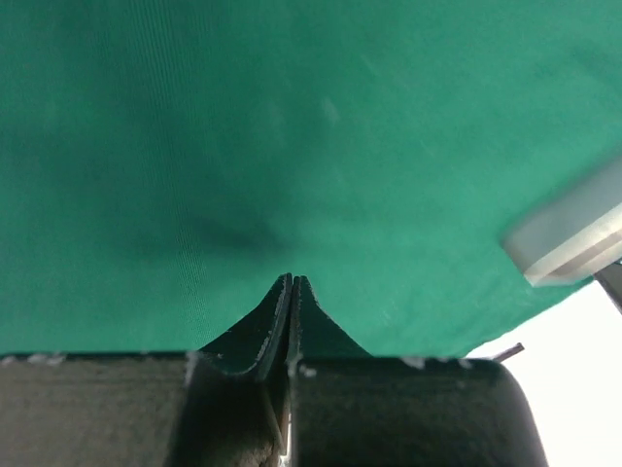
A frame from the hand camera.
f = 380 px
**Question:** Identify the one closer to the camera: the spot at pixel x=342, y=228 or the spot at pixel x=362, y=96.
**Answer:** spot at pixel x=362, y=96

**Question:** Give me the depth of the spot at pixel x=551, y=68. (Unit: inches)
**Answer:** 5.0

**Question:** Can you tell how far the spot at pixel x=80, y=347 is from the camera (inches)?
**Answer:** 6.0

**Question:** Let me know the depth of the spot at pixel x=273, y=40. (Unit: inches)
**Answer:** 3.3

**Question:** Estimate depth: the spot at pixel x=585, y=154. (Unit: inches)
**Answer:** 7.2

**Question:** Give me the depth of the spot at pixel x=365, y=22. (Unit: inches)
**Answer:** 3.5

**Question:** dist the spot at pixel x=585, y=154 to the spot at pixel x=273, y=40 (inches)?
**Answer:** 6.8

